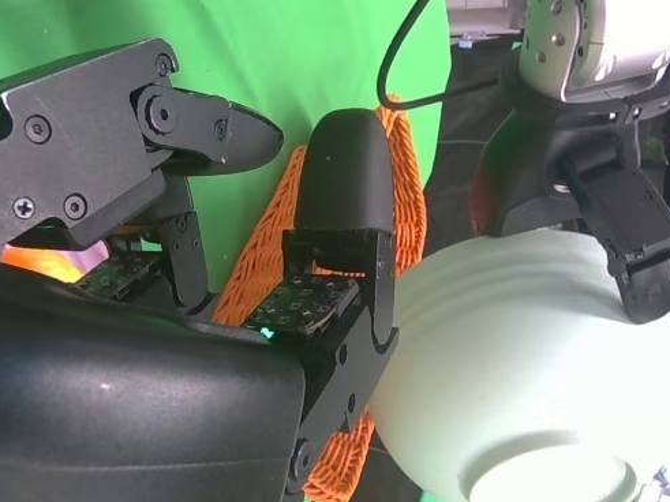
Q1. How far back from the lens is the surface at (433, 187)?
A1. 1.107m

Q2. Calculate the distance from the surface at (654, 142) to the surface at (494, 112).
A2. 3.590m

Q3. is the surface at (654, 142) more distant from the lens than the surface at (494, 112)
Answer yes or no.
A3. yes

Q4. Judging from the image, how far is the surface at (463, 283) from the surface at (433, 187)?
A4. 0.843m

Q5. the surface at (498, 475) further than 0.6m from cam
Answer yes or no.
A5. no

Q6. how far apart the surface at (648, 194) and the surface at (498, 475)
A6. 0.154m

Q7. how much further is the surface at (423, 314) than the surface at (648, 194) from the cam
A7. 0.038m

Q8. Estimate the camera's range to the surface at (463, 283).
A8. 0.288m

